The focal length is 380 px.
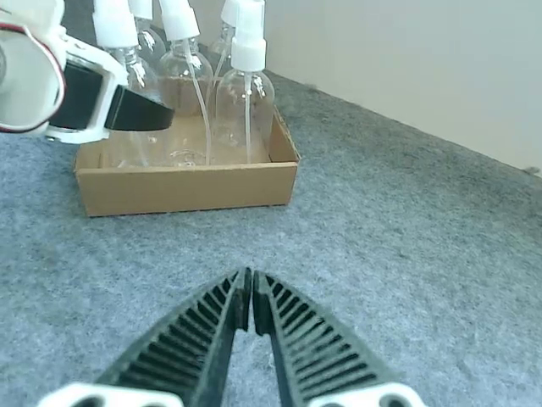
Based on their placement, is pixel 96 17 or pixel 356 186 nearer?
pixel 96 17

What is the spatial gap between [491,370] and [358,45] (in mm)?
357

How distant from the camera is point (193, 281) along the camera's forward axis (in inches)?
9.68

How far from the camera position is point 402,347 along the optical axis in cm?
23.0

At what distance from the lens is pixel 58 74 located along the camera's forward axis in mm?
162

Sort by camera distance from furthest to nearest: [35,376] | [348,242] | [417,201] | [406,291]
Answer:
1. [417,201]
2. [348,242]
3. [406,291]
4. [35,376]

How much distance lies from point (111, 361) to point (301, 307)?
0.142m

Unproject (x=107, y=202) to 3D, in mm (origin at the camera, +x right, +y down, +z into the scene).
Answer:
(-121, -1, 267)

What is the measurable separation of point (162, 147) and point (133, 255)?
0.121 m

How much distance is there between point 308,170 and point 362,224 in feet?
0.256

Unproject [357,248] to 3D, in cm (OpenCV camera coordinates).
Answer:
(5.8, 3.3, 28.9)

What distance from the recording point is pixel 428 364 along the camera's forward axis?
0.224 m

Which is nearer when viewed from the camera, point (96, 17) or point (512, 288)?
point (96, 17)

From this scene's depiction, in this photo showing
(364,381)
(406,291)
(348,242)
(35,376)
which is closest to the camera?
(364,381)

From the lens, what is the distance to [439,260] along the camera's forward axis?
0.289 m

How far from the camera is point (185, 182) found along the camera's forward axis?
27.0cm

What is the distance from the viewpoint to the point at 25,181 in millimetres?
295

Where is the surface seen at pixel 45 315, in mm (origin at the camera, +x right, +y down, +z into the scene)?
(-132, 63, 215)

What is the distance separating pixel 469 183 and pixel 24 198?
384 millimetres

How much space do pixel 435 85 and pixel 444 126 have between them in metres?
0.047

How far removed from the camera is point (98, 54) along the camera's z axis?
0.189 m

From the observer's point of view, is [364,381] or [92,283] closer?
[364,381]

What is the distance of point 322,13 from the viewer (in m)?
0.447
